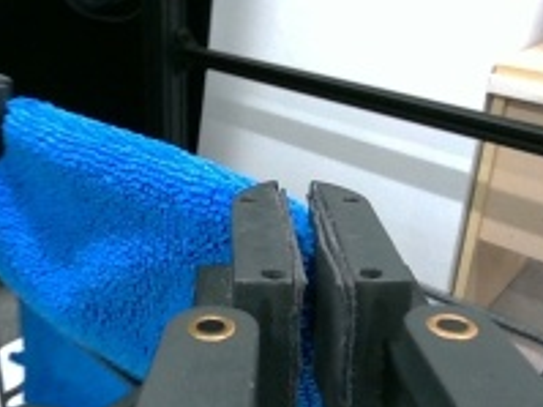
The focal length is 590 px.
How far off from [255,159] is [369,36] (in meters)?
0.538

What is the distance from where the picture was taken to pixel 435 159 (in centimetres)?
139.8

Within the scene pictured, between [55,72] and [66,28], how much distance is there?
109 millimetres

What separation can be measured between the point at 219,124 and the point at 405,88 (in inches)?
25.60

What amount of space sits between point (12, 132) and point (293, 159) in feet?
4.959

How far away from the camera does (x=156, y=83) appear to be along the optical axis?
144.6cm

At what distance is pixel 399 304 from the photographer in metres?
0.079

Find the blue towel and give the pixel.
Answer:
(102, 236)

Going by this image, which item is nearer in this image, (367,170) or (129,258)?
(129,258)

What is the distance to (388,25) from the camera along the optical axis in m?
1.356

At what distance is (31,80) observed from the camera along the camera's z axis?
1.372 m

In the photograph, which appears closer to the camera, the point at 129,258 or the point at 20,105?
the point at 129,258

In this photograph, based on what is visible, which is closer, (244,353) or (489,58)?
(244,353)

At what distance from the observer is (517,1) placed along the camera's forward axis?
124.4 cm

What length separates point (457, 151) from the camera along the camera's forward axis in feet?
4.446

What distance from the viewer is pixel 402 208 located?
1.497 m

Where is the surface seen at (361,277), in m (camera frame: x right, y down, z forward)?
(0.012, 0.010, 0.079)

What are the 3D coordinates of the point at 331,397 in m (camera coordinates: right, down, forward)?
(0.009, 0.028, 0.087)
